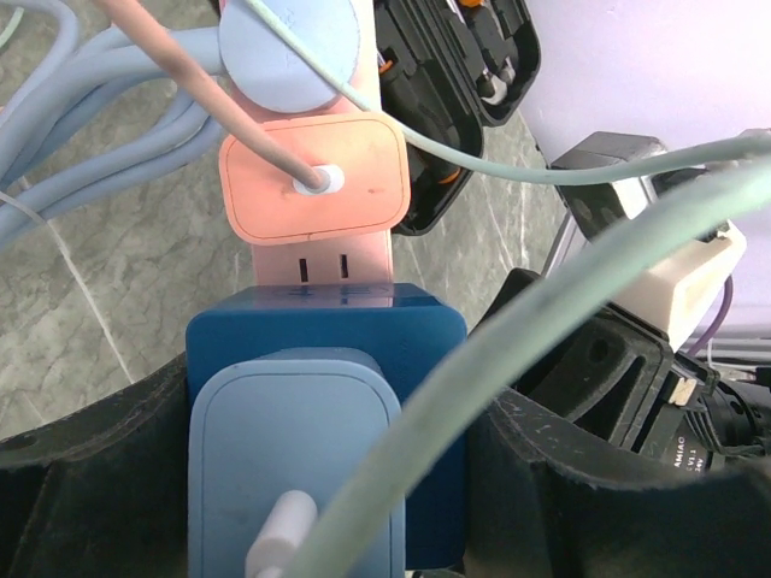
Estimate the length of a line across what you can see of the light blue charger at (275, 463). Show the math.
Physical span ≈ 3.1 cm
Edge pixels: (189, 463), (359, 463)
Apparent span = 359 − 189 = 170 px
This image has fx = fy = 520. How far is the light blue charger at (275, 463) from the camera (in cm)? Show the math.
Distance from the camera = focal length × physical span / apparent span = 520 × 3.1 / 170 = 9.5 cm
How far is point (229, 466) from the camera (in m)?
0.095
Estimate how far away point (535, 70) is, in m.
0.496
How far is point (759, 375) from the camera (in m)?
0.259
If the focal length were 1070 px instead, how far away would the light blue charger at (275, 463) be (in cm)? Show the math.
Distance from the camera = focal length × physical span / apparent span = 1070 × 3.1 / 170 = 19.5 cm
